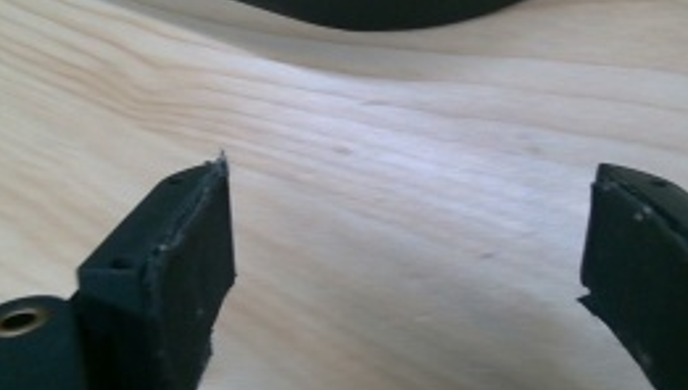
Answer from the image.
pixel x=204, y=25 depth (inches) ... 6.7
pixel x=357, y=64 depth (inches) ... 6.1
pixel x=454, y=233 depth (inches) ... 5.3
pixel x=156, y=67 depth (inches) ... 6.6
pixel x=626, y=127 depth (inches) ... 5.4
